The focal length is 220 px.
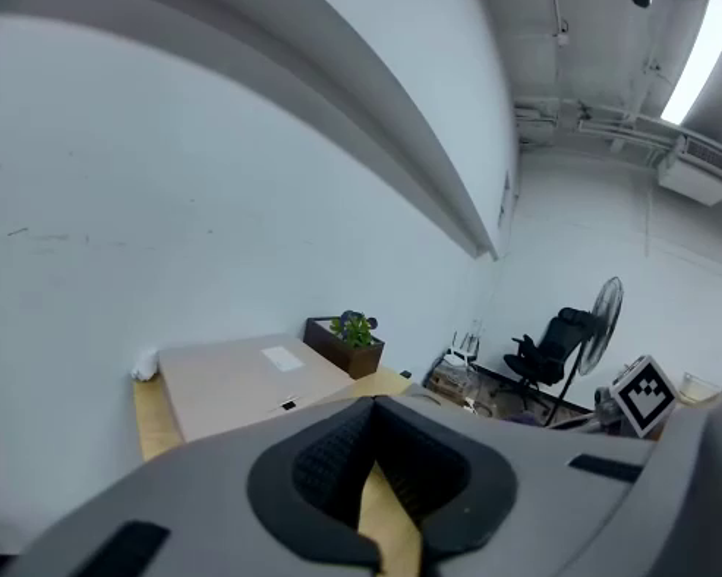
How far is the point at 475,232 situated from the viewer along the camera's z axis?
1.553m

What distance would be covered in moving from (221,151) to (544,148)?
347.1 cm

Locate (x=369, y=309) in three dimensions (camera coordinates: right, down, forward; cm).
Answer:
(3.4, 8.4, 86.8)

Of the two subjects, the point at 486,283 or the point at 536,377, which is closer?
the point at 536,377

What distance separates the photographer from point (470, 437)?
0.213ft

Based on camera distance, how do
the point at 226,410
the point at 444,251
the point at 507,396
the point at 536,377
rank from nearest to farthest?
the point at 226,410 < the point at 444,251 < the point at 536,377 < the point at 507,396

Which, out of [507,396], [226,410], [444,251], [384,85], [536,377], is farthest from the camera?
[507,396]

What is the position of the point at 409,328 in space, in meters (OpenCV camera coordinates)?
(0.271, 0.228, 1.214)

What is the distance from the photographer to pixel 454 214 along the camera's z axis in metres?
1.281

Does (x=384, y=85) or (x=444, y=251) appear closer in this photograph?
(x=384, y=85)

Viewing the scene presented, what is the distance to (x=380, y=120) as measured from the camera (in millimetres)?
591

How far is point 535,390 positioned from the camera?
1.933 metres

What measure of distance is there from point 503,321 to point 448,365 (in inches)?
42.79

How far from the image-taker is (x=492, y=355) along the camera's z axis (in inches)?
89.59

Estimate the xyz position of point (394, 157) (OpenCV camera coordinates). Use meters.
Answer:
(0.116, -0.470, 0.720)

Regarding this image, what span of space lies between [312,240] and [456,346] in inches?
81.56

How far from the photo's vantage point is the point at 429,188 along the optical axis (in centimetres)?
96.2

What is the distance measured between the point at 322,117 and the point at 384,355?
3.255 ft

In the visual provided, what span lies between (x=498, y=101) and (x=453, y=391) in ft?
7.225

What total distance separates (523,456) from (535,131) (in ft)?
10.755

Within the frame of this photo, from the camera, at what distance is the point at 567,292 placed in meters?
1.862

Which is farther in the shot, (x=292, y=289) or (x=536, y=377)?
(x=536, y=377)

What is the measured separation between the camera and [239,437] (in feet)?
0.222
